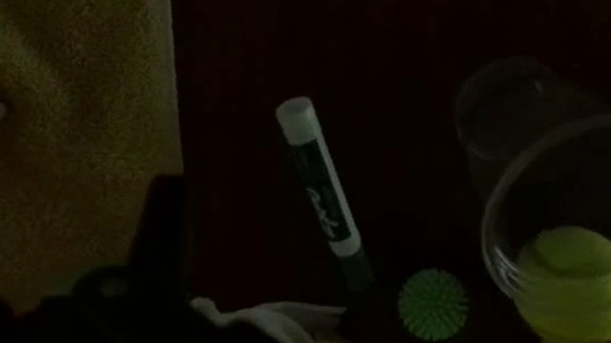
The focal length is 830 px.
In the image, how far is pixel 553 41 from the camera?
0.415 meters

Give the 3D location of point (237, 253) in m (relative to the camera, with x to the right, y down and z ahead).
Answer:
(-0.037, 0.044, 0.453)

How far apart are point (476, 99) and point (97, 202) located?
0.651 feet

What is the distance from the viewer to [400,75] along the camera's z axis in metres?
0.413

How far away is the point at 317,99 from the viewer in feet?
1.353

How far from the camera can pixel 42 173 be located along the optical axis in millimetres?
400

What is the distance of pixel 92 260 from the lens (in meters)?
0.430

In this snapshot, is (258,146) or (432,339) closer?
(258,146)

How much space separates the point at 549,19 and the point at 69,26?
0.761 feet

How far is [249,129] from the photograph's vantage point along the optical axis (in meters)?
0.415

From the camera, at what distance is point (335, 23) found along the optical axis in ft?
1.287

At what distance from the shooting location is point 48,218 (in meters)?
0.415

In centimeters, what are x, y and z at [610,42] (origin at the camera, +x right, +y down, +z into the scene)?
(15.4, -6.6, 42.1)

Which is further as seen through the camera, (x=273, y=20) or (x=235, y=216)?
(x=235, y=216)

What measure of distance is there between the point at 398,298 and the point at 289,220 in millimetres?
85

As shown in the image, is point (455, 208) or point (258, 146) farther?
point (455, 208)

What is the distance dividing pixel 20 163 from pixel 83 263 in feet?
0.219
